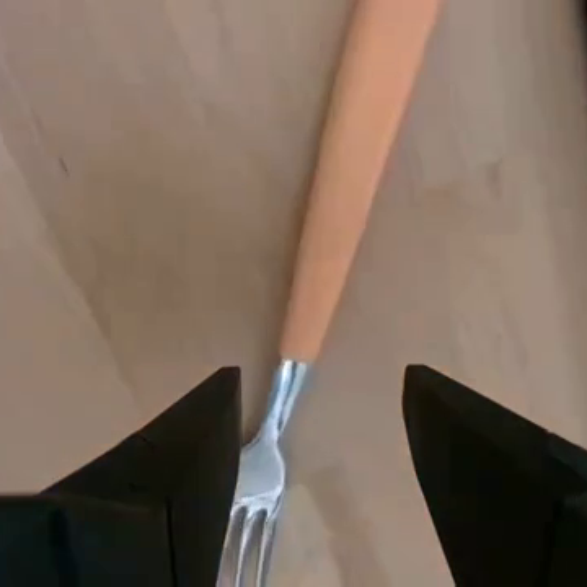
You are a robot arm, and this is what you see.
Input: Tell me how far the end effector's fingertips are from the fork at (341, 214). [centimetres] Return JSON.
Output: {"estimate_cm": 5.3}
